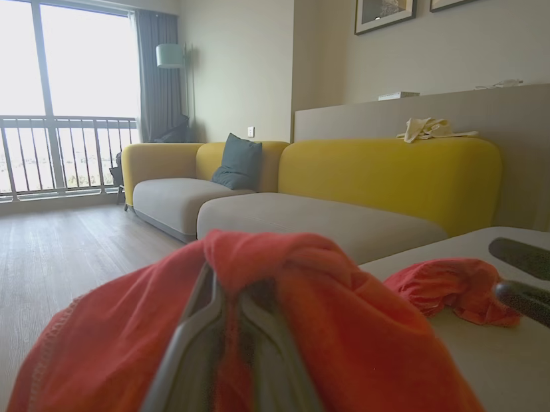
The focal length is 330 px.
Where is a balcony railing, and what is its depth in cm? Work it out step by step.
Location: (14, 156)
Endpoints: (32, 116), (32, 194)
Size in the image = 194 - 116 = 78 px
Physical size ≈ 75.8 cm
Distance = focal length · physical size / size in the image = 330 · 75.8 / 78 = 320.7 cm
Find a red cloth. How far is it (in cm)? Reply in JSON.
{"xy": [443, 282], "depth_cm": 51.0}
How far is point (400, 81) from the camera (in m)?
1.947
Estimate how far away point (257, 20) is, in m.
2.554
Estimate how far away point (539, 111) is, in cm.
117.5
